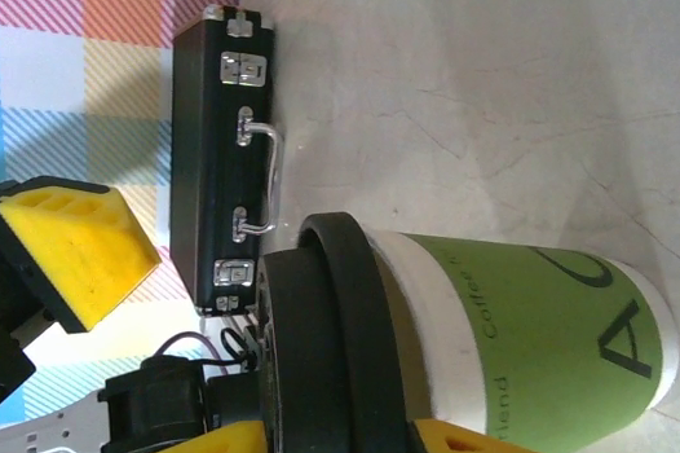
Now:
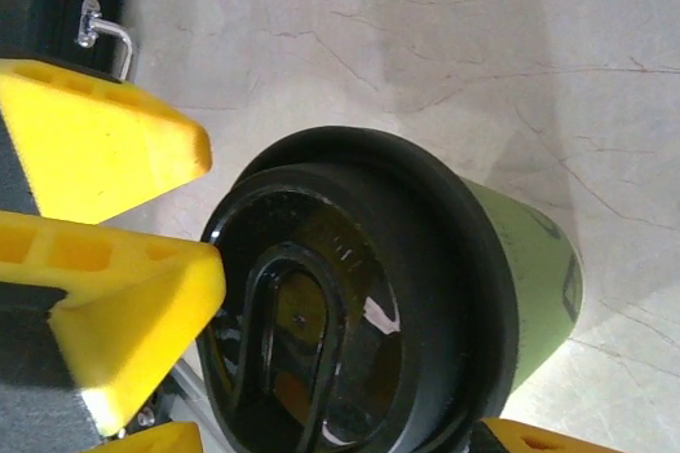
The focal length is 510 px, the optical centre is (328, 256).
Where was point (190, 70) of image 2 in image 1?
[319, 154]
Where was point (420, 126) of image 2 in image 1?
[498, 189]
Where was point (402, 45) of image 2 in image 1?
[475, 113]
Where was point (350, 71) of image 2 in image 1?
[436, 142]
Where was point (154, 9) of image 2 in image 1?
[292, 105]
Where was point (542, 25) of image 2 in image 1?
[597, 76]
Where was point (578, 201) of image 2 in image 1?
[655, 259]
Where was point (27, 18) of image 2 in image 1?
[201, 132]
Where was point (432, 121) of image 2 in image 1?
[507, 183]
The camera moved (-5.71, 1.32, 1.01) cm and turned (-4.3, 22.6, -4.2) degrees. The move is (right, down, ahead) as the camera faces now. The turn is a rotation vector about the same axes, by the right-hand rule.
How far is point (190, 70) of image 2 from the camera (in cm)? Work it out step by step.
Same point in image 1: (319, 154)
Lens distortion: small
With the camera's turn undone = (319, 154) rotated by (4.3, -22.6, 4.2) degrees = (113, 94)
Disparity in x = 113 - 190 = -77 px
Pixels from centre = 113 - 328 = -215 px
Depth = (focal length * move right - pixels from centre * move ahead) / disparity = (510 * (-5.71) - (-215) * 1.01) / (-77) = (-2912.1 - (-217.15)) / (-77) = -2694.95 / (-77) = 35.0 cm
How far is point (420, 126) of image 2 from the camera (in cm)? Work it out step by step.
Same point in image 1: (498, 189)
Lens distortion: small
With the camera's turn undone = (498, 189) rotated by (4.3, -22.6, 4.2) degrees = (297, 159)
Disparity in x = 297 - 420 = -123 px
Pixels from centre = 297 - 328 = -31 px
Depth = (focal length * move right - pixels from centre * move ahead) / disparity = (510 * (-5.71) - (-31) * 1.01) / (-123) = (-2912.1 - (-31.31)) / (-123) = -2880.79 / (-123) = 23.4 cm
